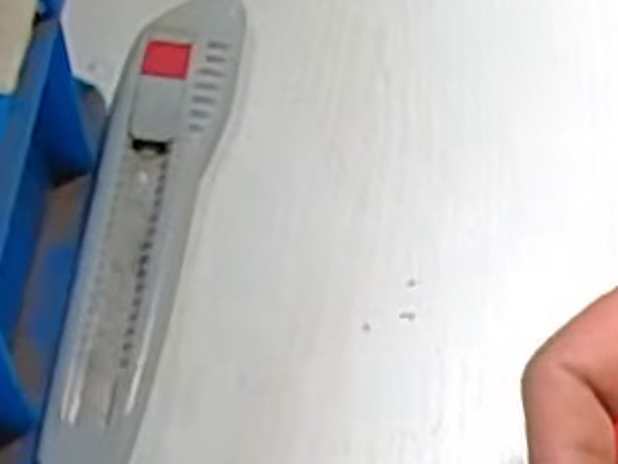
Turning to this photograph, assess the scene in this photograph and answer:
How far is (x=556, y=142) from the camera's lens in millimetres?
385

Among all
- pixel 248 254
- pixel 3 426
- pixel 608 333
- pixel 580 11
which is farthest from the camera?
pixel 580 11

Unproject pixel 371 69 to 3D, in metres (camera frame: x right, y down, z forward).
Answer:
(0.020, -0.052, 0.394)

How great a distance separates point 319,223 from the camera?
0.36 meters

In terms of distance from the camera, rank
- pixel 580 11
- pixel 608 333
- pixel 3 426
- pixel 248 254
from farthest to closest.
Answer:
pixel 580 11, pixel 248 254, pixel 3 426, pixel 608 333

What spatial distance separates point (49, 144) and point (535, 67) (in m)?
0.16

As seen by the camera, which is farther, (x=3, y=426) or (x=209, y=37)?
(x=209, y=37)

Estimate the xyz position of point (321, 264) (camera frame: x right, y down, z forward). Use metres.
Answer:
(0.003, 0.009, 0.358)

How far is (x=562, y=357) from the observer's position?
253mm

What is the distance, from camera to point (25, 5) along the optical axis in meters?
0.28

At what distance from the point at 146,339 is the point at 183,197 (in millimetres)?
45

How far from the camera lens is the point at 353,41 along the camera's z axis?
0.40m

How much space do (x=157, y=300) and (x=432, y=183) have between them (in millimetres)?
92

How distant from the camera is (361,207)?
0.37 metres

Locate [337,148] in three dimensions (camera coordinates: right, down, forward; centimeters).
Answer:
(0.9, -2.5, 37.9)

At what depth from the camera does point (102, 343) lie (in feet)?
1.11

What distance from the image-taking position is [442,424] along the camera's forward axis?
0.34m

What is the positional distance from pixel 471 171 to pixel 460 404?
0.08m

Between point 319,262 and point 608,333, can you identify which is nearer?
point 608,333

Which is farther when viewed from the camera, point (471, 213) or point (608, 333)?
point (471, 213)

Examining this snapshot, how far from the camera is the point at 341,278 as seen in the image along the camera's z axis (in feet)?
1.17

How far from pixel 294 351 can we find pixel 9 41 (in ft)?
0.41
